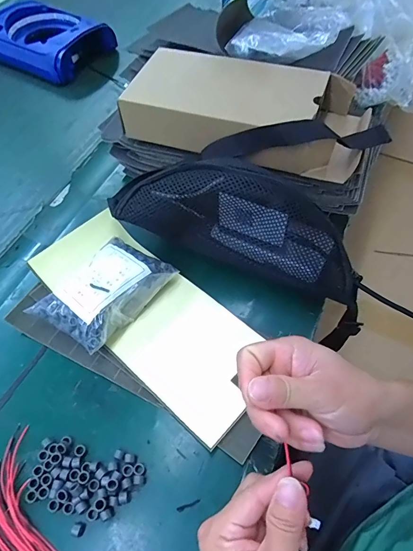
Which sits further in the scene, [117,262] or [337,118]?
[337,118]

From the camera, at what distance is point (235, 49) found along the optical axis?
0.49m

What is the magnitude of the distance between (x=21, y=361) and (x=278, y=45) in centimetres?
48.6

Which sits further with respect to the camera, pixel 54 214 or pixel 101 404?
pixel 54 214

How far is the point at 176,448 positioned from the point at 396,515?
0.785 feet

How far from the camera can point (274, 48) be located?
1.549 ft

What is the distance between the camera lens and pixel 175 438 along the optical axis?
1.108 feet

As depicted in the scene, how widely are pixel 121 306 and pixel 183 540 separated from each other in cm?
22.0

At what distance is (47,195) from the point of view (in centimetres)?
53.0

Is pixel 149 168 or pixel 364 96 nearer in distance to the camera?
pixel 149 168

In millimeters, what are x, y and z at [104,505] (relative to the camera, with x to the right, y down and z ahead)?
(-87, 198, 298)

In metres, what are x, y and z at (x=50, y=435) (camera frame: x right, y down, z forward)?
(-0.151, 0.154, 0.339)

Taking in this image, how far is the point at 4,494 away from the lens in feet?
1.01

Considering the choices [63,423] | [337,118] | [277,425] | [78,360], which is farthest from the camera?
[337,118]

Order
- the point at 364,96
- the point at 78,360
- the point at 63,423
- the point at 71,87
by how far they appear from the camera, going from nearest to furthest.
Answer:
the point at 63,423
the point at 78,360
the point at 364,96
the point at 71,87

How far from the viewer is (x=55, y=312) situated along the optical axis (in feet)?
1.22

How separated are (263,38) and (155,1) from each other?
2.374 feet

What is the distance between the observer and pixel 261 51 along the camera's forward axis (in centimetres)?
47.9

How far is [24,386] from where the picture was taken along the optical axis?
1.216 ft

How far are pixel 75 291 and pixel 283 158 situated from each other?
276mm

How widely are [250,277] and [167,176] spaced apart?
0.478 feet

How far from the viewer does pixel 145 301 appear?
0.40 metres

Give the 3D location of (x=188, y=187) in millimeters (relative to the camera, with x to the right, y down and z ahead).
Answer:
(-20, -94, 395)
